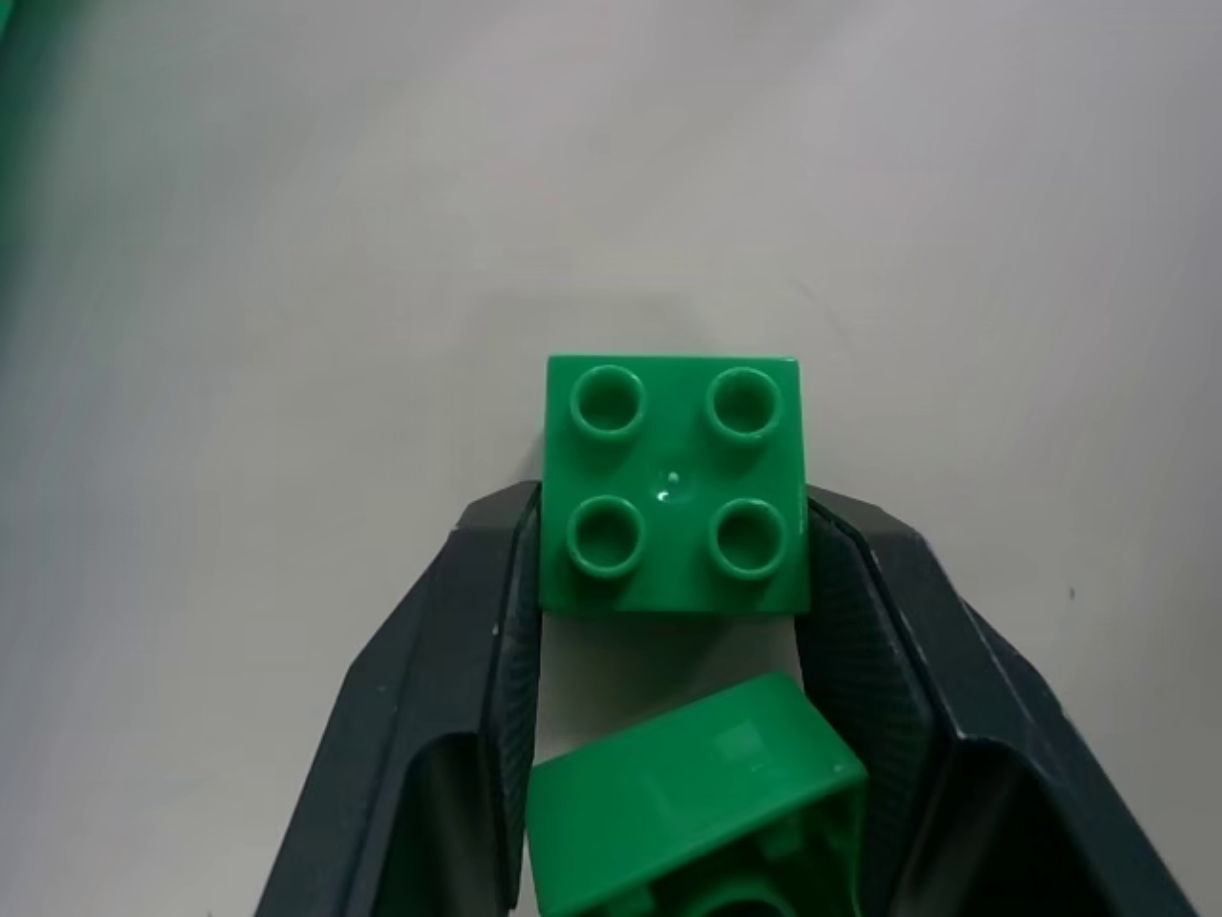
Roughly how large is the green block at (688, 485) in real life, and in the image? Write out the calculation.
Physical span ≈ 3.1 cm
Edges: (545, 485), (804, 485)
Apparent span = 804 - 545 = 259 px
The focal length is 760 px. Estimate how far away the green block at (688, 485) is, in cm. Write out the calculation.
Distance = focal length * physical span / apparent span = 760 * 3.1 / 259 = 9.1 cm
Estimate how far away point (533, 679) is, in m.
0.086
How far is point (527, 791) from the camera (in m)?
0.077
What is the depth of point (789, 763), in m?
0.074
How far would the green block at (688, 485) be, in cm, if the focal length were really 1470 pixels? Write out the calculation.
Distance = focal length * physical span / apparent span = 1470 * 3.1 / 259 = 17.6 cm
